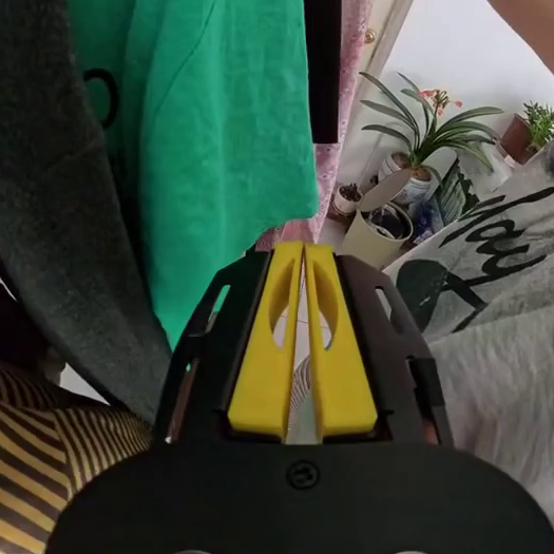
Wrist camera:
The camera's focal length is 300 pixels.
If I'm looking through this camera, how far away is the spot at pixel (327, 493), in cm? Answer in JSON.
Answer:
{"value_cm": 5}
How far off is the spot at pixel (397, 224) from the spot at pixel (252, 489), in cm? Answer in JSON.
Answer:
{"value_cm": 130}
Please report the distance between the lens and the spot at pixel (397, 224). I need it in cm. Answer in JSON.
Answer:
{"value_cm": 121}
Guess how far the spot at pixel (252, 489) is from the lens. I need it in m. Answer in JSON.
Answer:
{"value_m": 0.05}
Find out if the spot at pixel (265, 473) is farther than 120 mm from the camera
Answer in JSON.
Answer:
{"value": false}
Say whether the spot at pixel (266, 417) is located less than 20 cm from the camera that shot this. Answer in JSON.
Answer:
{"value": true}
